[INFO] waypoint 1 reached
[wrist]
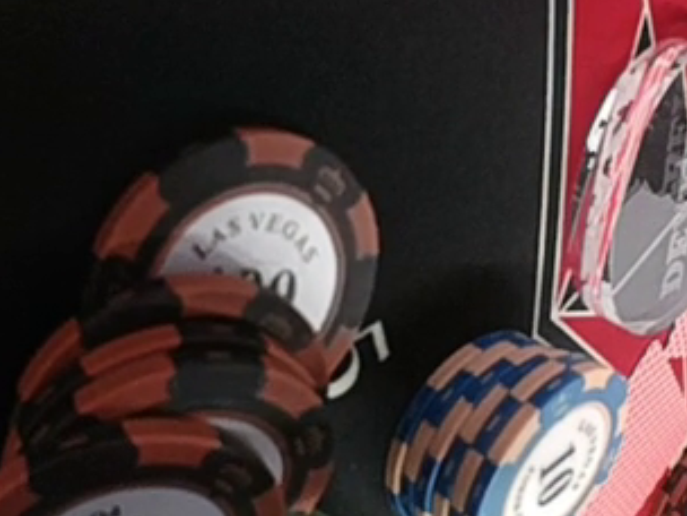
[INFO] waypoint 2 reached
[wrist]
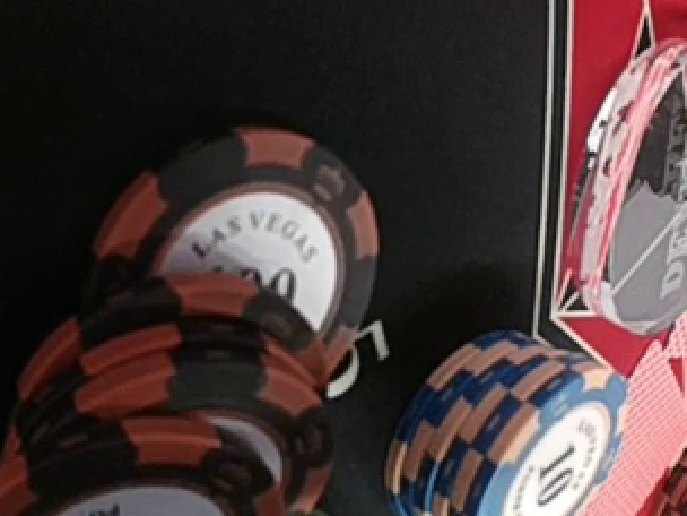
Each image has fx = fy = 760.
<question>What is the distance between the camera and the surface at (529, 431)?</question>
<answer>~11.0 cm</answer>
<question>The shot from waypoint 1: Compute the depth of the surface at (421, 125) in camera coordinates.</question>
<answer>~10.2 cm</answer>
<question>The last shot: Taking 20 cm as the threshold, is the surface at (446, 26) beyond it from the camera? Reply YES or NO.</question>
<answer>NO</answer>
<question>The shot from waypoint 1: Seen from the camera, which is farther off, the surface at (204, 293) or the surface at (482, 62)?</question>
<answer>the surface at (482, 62)</answer>
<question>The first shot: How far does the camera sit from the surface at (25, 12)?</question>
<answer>~6.6 cm</answer>
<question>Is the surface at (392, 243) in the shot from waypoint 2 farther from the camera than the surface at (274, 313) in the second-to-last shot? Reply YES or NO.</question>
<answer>YES</answer>
